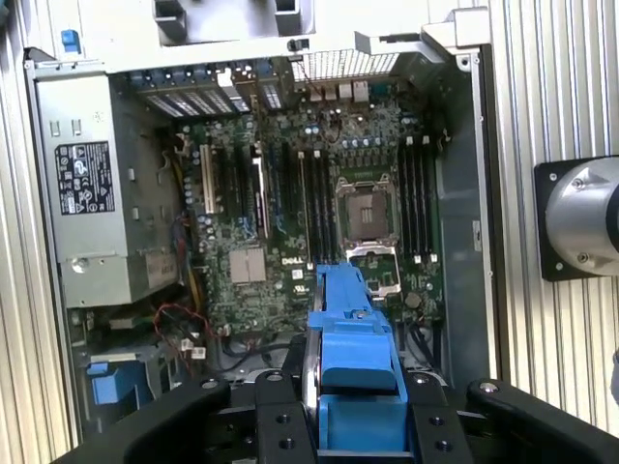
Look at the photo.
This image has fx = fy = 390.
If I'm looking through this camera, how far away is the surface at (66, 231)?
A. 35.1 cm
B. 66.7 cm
A
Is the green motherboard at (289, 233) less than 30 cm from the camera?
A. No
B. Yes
A
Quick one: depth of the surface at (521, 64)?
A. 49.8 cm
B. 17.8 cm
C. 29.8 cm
A
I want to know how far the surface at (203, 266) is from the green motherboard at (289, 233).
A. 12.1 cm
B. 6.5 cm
A
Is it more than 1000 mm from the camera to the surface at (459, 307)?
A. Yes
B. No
B
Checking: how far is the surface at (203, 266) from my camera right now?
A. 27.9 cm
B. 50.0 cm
B
